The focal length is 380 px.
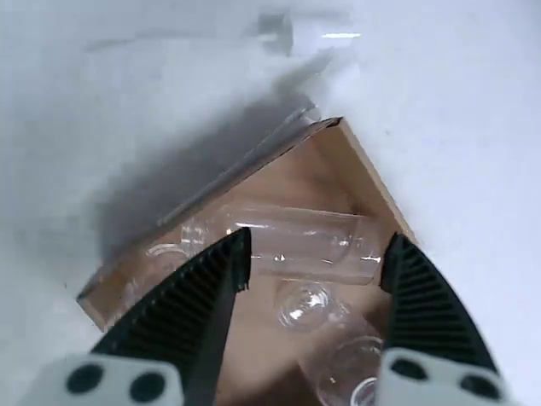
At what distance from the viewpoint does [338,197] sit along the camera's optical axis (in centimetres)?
25.9

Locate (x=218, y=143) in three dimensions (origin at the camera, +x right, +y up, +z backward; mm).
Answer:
(-33, 38, -248)

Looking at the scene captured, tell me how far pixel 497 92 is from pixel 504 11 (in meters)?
0.06

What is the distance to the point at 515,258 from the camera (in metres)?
0.29

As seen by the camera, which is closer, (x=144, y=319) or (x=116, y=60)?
(x=144, y=319)

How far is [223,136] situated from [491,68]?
20.6 cm

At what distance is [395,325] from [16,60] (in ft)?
0.81

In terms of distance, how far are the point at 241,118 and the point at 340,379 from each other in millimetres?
192

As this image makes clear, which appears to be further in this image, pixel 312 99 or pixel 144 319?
pixel 312 99

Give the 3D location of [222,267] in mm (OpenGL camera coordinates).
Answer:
(-15, -20, -119)

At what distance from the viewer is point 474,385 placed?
72mm

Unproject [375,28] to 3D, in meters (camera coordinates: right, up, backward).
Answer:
(0.072, 0.121, -0.266)

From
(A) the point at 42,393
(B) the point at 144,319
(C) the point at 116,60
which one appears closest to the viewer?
(A) the point at 42,393

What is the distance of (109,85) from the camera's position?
23.5 centimetres

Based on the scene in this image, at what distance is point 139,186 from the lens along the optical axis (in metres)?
0.24

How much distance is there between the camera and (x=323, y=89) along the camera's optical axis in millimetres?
259

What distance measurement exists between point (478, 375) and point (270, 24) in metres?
0.24

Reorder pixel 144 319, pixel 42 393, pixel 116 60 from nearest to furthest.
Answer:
pixel 42 393 → pixel 144 319 → pixel 116 60

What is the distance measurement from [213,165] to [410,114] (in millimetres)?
144

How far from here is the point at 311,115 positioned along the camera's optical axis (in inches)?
10.17

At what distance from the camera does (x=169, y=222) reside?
236 millimetres

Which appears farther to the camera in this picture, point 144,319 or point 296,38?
point 296,38

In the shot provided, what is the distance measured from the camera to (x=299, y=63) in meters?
0.26
